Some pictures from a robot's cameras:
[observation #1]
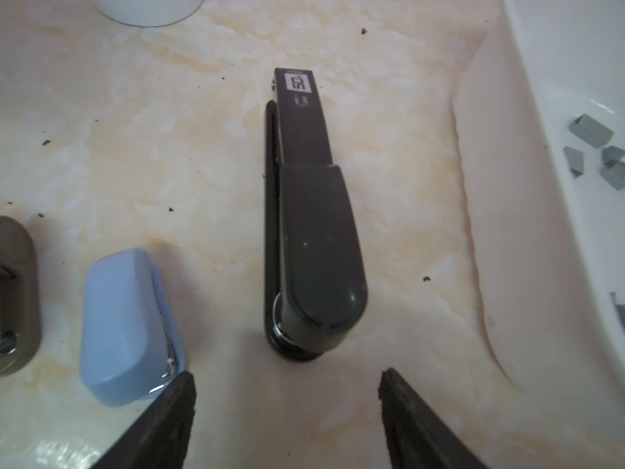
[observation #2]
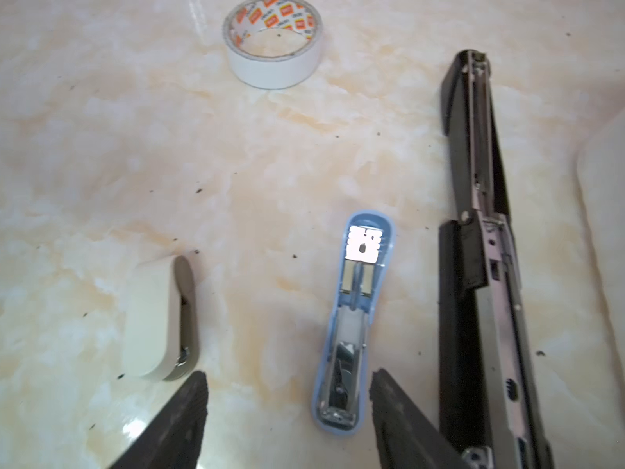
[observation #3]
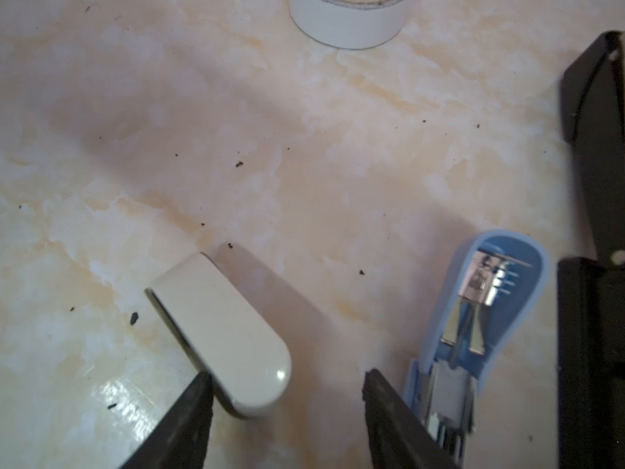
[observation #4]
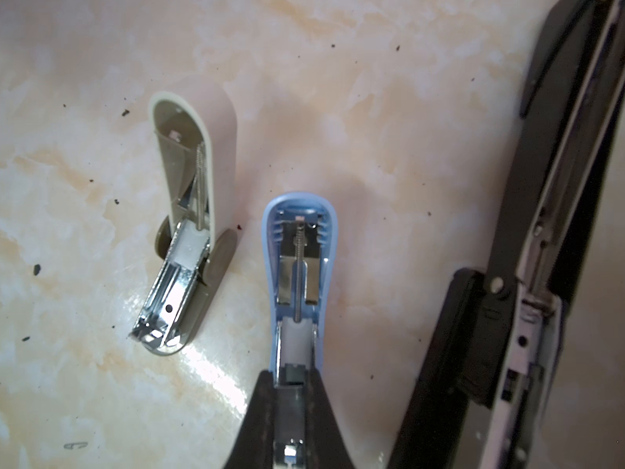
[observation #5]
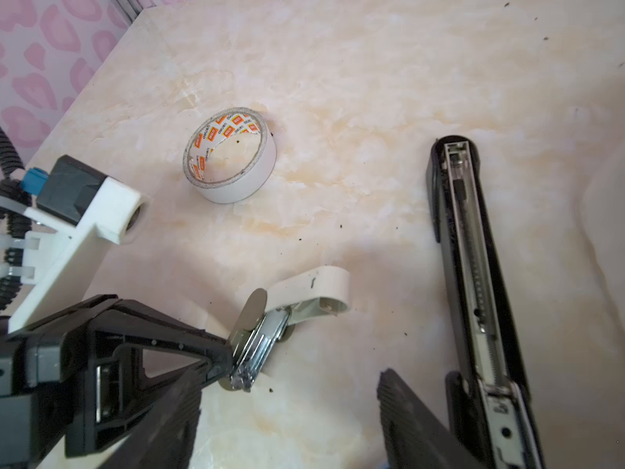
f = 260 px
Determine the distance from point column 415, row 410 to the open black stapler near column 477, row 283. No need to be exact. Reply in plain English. distance from point column 415, row 410 to the open black stapler near column 477, row 283 is roughly 95 mm
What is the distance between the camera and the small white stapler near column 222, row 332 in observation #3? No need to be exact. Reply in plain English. Measured from the camera, the small white stapler near column 222, row 332 in observation #3 is 85 mm away.
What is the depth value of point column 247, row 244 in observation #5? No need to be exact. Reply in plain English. The estimated depth of point column 247, row 244 in observation #5 from the camera is 222 mm.
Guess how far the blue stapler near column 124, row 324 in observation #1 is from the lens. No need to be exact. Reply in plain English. By my estimate, the blue stapler near column 124, row 324 in observation #1 is 91 mm from the camera.
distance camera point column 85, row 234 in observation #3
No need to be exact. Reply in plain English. Point column 85, row 234 in observation #3 lies at roughly 127 mm from the camera.
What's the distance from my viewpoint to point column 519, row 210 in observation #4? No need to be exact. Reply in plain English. The photo places point column 519, row 210 in observation #4 at a depth of 115 mm.
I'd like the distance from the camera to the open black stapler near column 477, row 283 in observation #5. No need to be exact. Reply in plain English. The camera depth at the open black stapler near column 477, row 283 in observation #5 is 147 mm.
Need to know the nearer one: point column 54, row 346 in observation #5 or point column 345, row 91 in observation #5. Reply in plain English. Of point column 345, row 91 in observation #5 and point column 54, row 346 in observation #5, the one nearer the lens is point column 54, row 346 in observation #5.
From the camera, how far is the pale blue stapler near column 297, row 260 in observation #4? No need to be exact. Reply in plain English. The distance between the lens and the pale blue stapler near column 297, row 260 in observation #4 is 105 mm.
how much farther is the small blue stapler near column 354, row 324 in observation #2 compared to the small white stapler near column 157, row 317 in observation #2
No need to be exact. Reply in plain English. Behind the small white stapler near column 157, row 317 in observation #2, at a greater camera distance, sits the small blue stapler near column 354, row 324 in observation #2, by 27 mm.
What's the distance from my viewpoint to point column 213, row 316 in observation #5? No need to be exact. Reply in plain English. In camera coordinates, point column 213, row 316 in observation #5 has a depth of 203 mm.
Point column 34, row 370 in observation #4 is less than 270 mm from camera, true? Yes.
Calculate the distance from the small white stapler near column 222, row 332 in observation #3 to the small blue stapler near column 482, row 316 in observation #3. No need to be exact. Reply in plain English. The 3D distance between the small white stapler near column 222, row 332 in observation #3 and the small blue stapler near column 482, row 316 in observation #3 comes to 100 mm.
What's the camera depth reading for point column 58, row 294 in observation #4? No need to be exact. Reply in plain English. Relative to the camera, point column 58, row 294 in observation #4 sits at a depth of 126 mm.
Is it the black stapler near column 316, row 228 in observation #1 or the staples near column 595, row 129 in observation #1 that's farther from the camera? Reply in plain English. Measured from the camera, the farther of the black stapler near column 316, row 228 in observation #1 and the staples near column 595, row 129 in observation #1 is the staples.
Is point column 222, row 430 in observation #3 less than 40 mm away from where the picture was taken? No.
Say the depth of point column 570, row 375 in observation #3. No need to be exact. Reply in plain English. Point column 570, row 375 in observation #3 is at a depth of 128 mm.
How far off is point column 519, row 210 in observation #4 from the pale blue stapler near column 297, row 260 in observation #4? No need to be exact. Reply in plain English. Point column 519, row 210 in observation #4 lies at a distance from the pale blue stapler near column 297, row 260 in observation #4 of about 92 mm.
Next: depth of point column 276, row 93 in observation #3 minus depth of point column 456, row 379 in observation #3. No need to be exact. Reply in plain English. From the viewpoint, point column 276, row 93 in observation #3 is farther than point column 456, row 379 in observation #3 by approximately 59 mm.
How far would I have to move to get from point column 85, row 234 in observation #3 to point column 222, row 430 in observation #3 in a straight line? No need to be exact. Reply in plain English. The segment joining point column 85, row 234 in observation #3 and point column 222, row 430 in observation #3 has a length of 114 mm.
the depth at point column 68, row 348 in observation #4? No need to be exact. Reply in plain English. The z-distance from the camera to point column 68, row 348 in observation #4 is 124 mm.
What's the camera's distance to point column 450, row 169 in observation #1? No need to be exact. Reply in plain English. The distance from the camera to point column 450, row 169 in observation #1 comes out to 193 mm.
